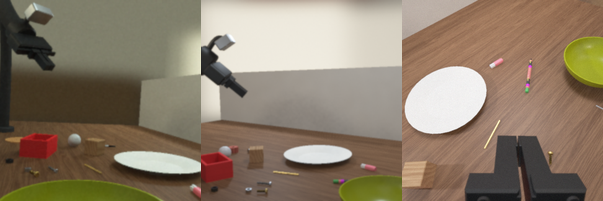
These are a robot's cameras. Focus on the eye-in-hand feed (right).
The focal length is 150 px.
which nearer the bowl at <600, 62> or the spot at pixel <537, 36>: bowl at <600, 62>
lens-to-bolt at <550, 156> distance (inches): 12.4
distance from camera to the plug at <496, 63> (inches): 19.1
real distance the plate at <445, 99> to the pen at <528, 76> (inches): 9.7
farther-by the spot at pixel <584, 31> vs the block at <417, 175> (inches): 9.9
deeper of the plate at <445, 99> and the spot at pixel <487, 13>: spot at pixel <487, 13>
3D distance between the bowl at <600, 62> and the block at <417, 175> (inches): 21.8
